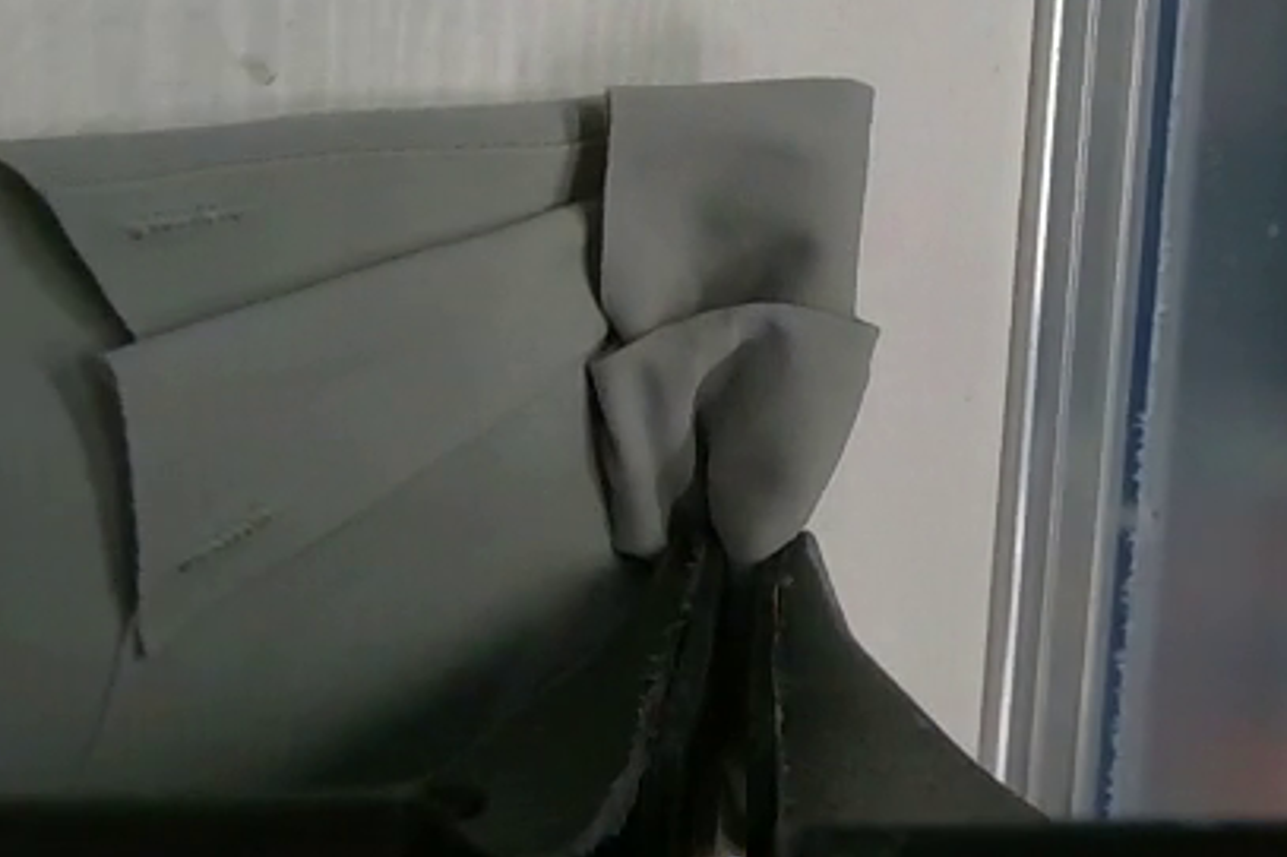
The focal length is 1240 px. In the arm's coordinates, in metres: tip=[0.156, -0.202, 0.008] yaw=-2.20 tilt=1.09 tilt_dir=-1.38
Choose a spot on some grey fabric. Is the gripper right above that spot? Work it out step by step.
Grey fabric: pixel (210, 466)
Going straight down, the gripper lands at: (700, 540)
Error right in the image ≈ -0.064 m
Error up in the image ≈ 0.022 m
Image right, in the arm's axes = (cos(yaw), sin(yaw)) = (cos(-2.20), sin(-2.20)) = (-0.589, -0.808)
Image up, in the arm's axes = (-sin(yaw), cos(yaw)) = (0.808, -0.589)
Move = error right × image right + error up × image up = -0.064 × (-0.589, -0.808) + 0.022 × (0.808, -0.589) = (0.055, 0.039) m
New position = tip + move = (0.156, -0.202) + (0.055, 0.039) = (0.211, -0.163) m
Length of the move = √(0.055² + 0.039²) = 0.067 m
Lined up (within 0.02 m)? 0.067 ≥ 0.02, so no
